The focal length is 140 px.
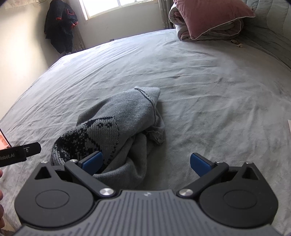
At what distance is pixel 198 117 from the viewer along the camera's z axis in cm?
26.8

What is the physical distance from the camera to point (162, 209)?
0.05 m

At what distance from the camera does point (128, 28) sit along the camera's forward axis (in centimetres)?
192.5

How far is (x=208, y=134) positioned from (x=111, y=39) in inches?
98.78

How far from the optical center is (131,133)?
0.647 feet

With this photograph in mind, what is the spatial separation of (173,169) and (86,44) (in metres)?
2.77

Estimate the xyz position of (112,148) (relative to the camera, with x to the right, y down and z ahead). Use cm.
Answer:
(-4.6, 3.5, 17.7)

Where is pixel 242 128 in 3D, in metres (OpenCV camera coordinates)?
(0.194, 0.013, 0.222)

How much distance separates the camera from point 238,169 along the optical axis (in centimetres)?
7.4

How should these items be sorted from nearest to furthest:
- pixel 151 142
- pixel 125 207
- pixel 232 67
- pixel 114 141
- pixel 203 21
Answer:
1. pixel 125 207
2. pixel 114 141
3. pixel 151 142
4. pixel 232 67
5. pixel 203 21

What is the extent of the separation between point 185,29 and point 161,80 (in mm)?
570

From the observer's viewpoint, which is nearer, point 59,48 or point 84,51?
point 84,51

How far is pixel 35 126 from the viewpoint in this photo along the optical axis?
1.309 ft

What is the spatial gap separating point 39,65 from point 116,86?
83.63 inches

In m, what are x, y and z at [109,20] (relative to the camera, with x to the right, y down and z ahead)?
(-0.665, -1.810, 1.827)

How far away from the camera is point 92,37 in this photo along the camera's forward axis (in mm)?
2042

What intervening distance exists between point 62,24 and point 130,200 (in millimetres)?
2646

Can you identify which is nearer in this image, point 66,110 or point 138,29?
point 66,110

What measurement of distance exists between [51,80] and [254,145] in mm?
1135

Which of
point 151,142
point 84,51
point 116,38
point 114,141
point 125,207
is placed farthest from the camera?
point 116,38

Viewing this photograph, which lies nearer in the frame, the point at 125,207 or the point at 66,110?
the point at 125,207

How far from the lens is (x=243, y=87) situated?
0.984ft

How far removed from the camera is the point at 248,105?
0.843 ft
